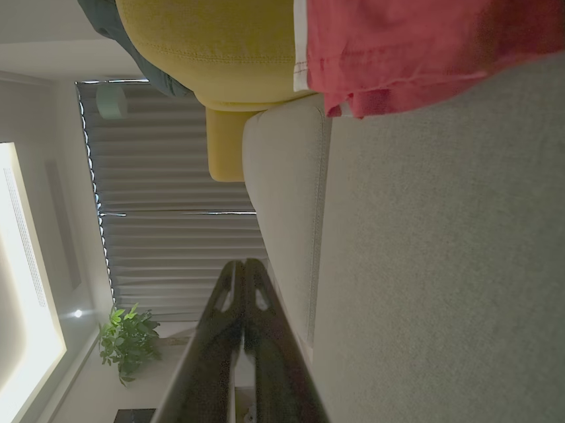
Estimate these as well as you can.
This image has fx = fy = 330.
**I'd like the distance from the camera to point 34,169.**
2.97 m

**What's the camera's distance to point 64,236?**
3.46 m

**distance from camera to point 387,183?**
0.25 m

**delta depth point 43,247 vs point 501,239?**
2.90 m

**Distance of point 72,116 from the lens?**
3.39 m

